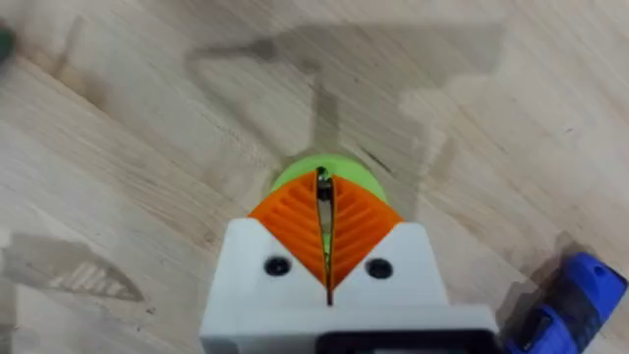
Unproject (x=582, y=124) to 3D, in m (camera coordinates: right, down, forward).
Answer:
(0.192, -0.035, 0.261)

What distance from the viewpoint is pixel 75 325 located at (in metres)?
0.29

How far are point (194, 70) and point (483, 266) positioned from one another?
0.27 m

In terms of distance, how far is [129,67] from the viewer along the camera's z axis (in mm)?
241

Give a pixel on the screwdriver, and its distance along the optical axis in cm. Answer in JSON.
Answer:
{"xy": [564, 301], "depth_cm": 27.0}

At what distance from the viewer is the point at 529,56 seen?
0.25 m

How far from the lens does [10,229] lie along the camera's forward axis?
270 mm

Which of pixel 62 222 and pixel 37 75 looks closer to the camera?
pixel 37 75

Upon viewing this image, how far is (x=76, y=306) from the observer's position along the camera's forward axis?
28.9 cm

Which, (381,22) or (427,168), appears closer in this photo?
(381,22)

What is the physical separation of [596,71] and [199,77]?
0.28 metres

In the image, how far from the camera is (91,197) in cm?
26.5

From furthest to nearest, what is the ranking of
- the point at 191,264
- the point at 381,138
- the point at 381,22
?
the point at 191,264, the point at 381,138, the point at 381,22

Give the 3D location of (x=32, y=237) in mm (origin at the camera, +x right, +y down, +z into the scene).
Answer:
(-217, 50, 272)

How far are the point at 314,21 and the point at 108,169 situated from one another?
0.18 m

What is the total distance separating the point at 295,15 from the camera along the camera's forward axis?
0.23 meters

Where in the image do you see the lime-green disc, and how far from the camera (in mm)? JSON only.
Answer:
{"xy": [346, 167], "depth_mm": 245}

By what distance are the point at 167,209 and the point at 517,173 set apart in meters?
0.26

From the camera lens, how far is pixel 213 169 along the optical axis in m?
0.26
